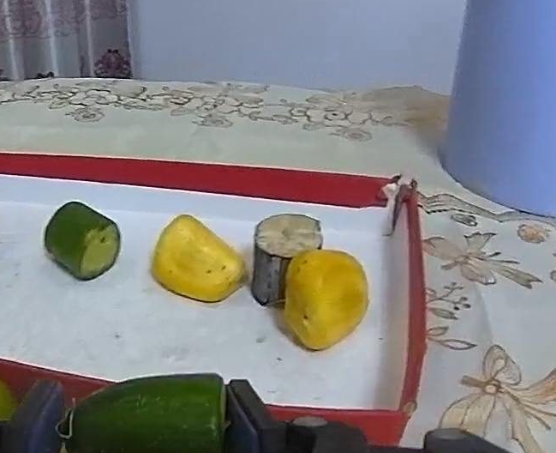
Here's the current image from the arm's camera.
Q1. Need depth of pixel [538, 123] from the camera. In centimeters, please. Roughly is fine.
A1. ~41 cm.

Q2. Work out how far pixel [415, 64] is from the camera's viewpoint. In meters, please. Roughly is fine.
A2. ~1.15 m.

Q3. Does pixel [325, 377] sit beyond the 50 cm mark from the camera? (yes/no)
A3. No.

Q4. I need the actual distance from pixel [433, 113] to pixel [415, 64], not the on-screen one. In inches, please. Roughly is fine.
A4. ~24 in.

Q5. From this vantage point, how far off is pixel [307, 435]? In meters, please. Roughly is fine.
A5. ~0.10 m.

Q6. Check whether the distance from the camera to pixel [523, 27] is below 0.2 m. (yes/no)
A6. No.

